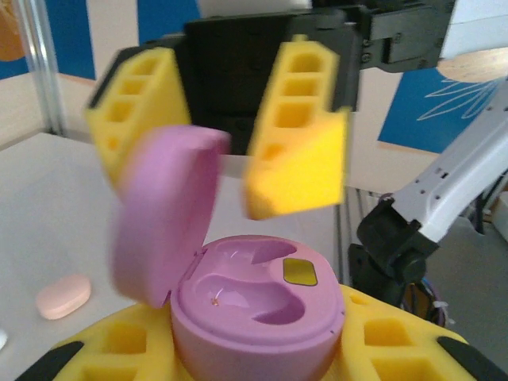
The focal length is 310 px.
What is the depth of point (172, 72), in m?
0.12
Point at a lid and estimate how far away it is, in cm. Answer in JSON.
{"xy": [170, 190], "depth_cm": 5.5}
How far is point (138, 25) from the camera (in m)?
0.65
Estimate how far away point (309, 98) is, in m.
0.09
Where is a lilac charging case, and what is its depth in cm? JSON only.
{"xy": [256, 301], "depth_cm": 7.1}
